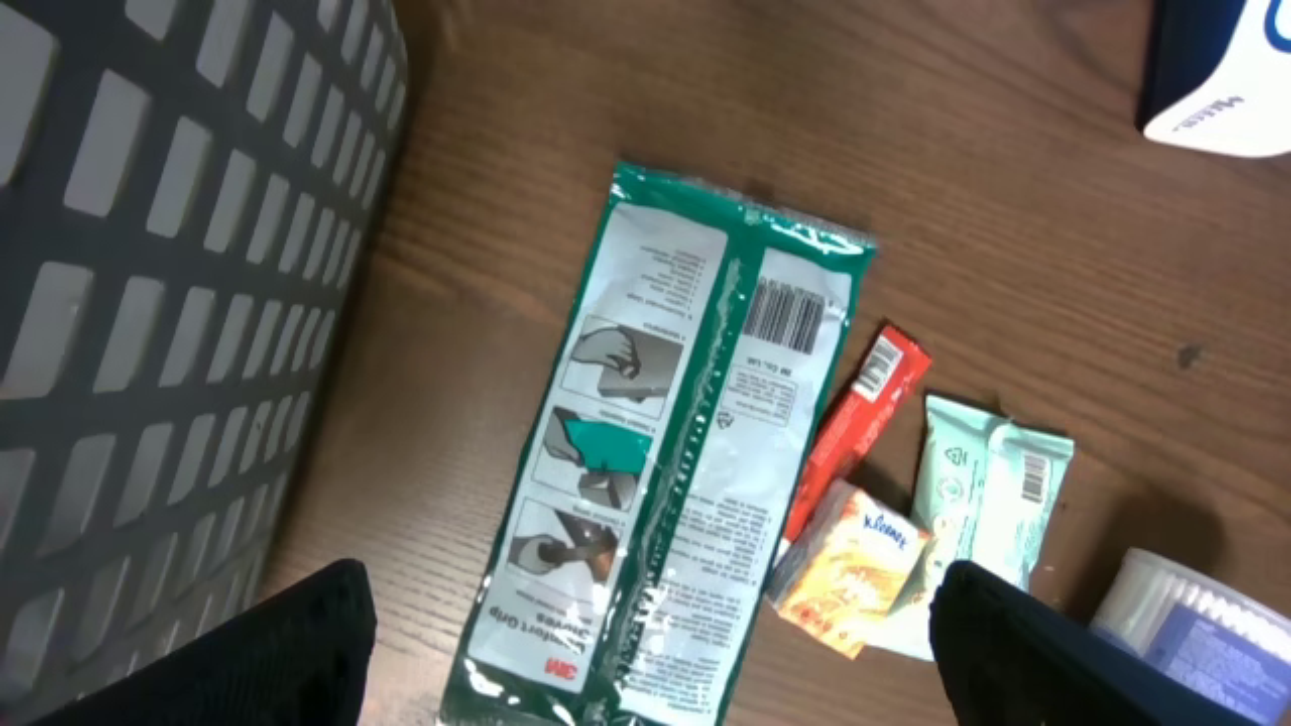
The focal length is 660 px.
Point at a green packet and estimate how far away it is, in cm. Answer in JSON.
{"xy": [715, 303], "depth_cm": 32.6}
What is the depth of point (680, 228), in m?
0.328
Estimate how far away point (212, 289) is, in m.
0.171
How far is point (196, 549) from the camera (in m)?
0.212
